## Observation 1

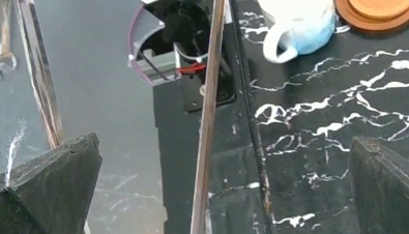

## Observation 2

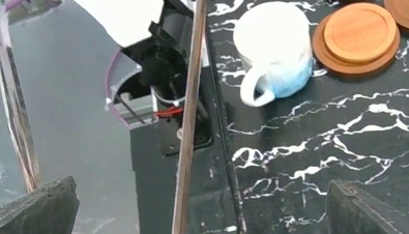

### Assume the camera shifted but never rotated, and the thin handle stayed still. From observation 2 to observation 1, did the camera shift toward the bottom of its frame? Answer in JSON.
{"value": "yes"}

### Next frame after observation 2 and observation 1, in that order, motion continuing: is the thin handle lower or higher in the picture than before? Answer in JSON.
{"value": "higher"}

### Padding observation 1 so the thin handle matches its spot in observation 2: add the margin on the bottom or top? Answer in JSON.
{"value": "top"}

